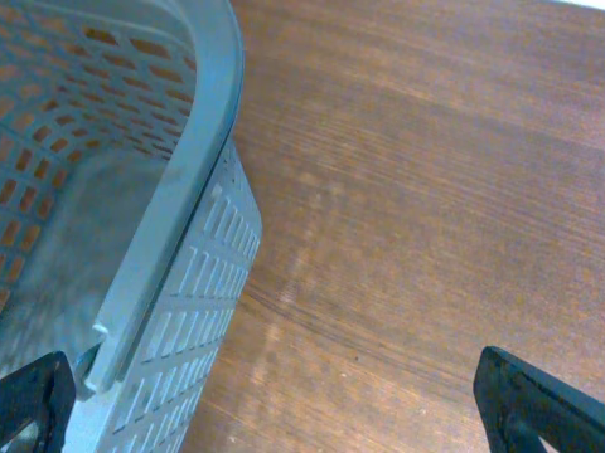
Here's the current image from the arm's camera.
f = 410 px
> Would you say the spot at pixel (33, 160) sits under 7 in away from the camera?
no
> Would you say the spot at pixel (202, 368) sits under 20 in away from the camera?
yes
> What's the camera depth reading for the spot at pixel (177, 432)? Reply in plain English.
13.6 in, roughly.
